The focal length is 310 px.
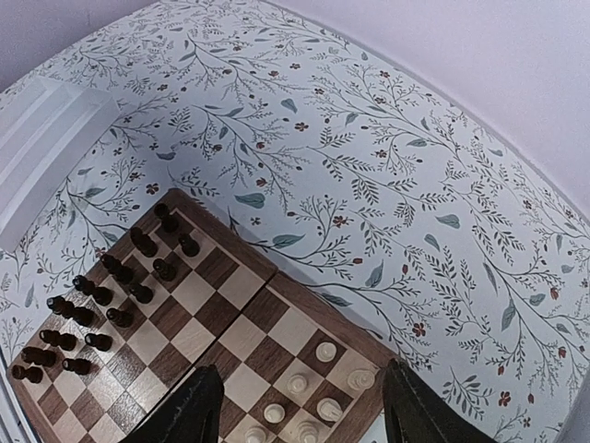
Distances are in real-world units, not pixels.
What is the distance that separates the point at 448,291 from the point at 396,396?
0.247 metres

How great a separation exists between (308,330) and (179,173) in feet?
0.763

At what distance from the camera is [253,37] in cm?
50.8

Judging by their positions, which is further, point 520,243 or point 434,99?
point 434,99

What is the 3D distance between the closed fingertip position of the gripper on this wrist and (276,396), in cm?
15.5

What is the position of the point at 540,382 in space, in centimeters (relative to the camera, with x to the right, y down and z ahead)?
(26.7, 17.9, 23.9)

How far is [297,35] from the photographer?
0.514 m

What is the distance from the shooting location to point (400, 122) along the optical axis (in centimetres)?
40.7

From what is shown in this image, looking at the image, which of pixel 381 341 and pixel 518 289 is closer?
pixel 381 341

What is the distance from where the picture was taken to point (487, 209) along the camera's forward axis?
34.3cm

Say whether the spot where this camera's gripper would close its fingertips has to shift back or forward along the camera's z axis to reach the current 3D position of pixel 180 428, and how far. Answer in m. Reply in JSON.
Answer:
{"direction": "back", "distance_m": 0.032}

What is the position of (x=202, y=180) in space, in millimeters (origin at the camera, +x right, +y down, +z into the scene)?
(-108, -44, 347)

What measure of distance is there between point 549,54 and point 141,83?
0.617m

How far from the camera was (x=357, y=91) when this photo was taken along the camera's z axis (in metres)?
0.434

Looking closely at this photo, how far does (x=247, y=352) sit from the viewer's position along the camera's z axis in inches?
9.31

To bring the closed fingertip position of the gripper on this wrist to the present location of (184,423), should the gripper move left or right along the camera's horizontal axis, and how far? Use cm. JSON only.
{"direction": "left", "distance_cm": 2.9}

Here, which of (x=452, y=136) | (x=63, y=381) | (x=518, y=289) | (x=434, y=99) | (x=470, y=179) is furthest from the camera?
(x=434, y=99)

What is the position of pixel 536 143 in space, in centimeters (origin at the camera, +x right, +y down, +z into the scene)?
(37.9, -11.9, 38.6)

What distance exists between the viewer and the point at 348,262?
1.003 feet

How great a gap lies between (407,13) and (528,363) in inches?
20.81

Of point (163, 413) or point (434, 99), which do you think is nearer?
point (163, 413)

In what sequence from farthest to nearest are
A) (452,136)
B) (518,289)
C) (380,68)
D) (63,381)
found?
1. (380,68)
2. (452,136)
3. (518,289)
4. (63,381)

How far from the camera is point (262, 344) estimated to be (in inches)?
9.45

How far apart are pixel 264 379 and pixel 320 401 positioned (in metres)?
0.048

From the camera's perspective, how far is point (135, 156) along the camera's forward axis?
363mm

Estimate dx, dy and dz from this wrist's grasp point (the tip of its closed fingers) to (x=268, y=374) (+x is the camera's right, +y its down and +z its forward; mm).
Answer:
(-24, 71, 135)

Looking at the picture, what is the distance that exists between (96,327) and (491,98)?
1.959ft
